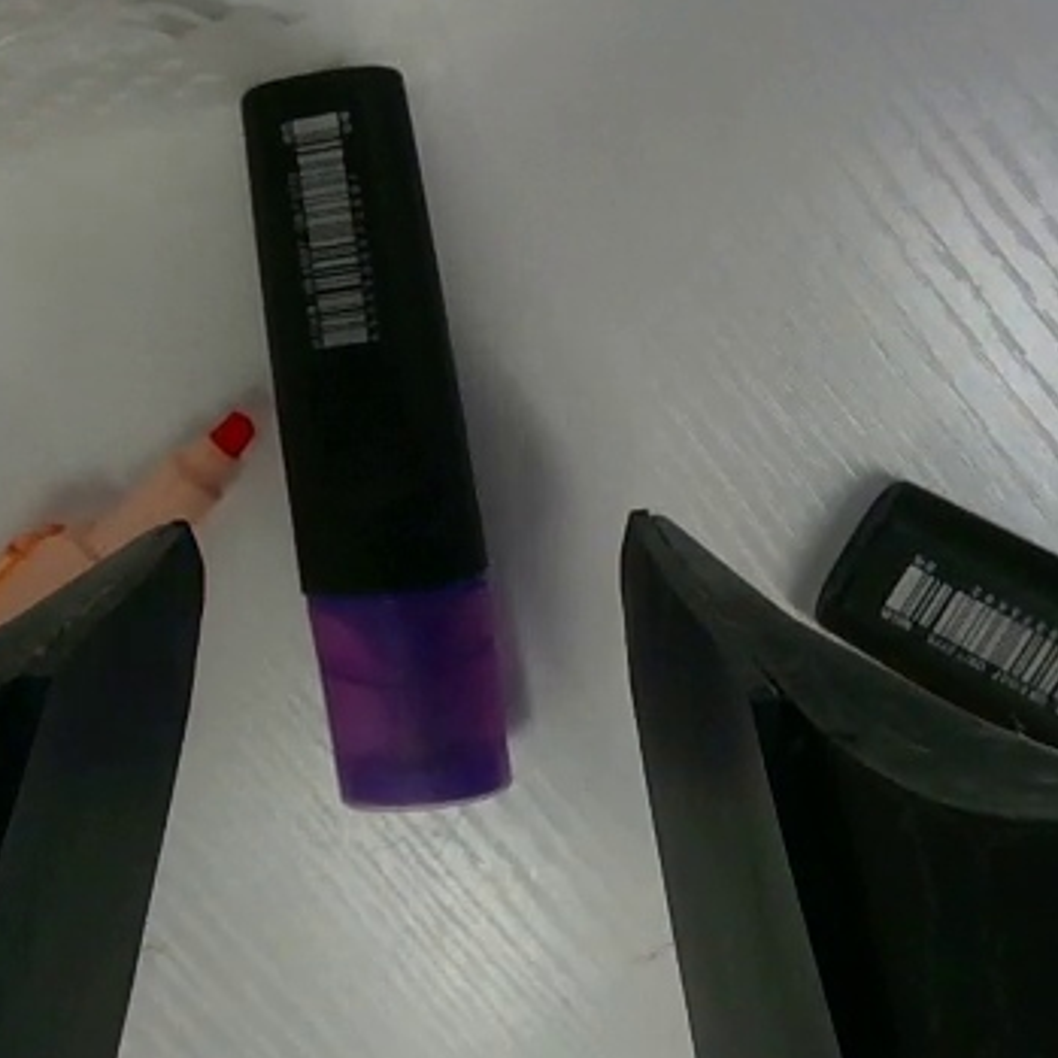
To move the orange marker at 37,562 off the picture by the shortest route, should it be slid right or left?

Left.

Would the left-right distance between the pink-black marker at 356,301 and the orange marker at 37,562 start shrinking if the pink-black marker at 356,301 rolled toward the right of the picture?

No.

